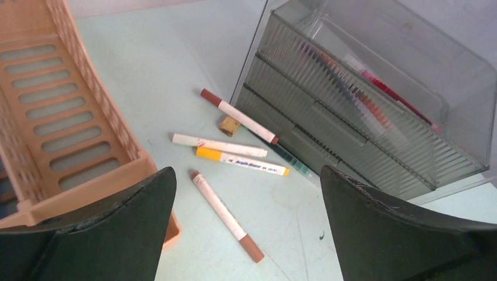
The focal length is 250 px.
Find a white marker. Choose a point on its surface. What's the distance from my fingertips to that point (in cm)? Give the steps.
Where the fingertips would meet: at (247, 171), depth ≈ 14.9 cm
White marker: at (183, 140), depth ≈ 31.2 cm
Ahead = object depth - fingertip depth = 31.2 - 14.9 = 16.3 cm
Right of the fingertips ≈ -8.0 cm
Down from the fingertips ≈ -1.9 cm
Total distance = sqrt(ahead^2 + right^2 + down^2) = sqrt(16.3^2 + (-8.0)^2 + (-1.9)^2) = 18.3 cm
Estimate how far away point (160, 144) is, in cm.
30.8
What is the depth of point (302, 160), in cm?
35.0
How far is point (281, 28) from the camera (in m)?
0.256
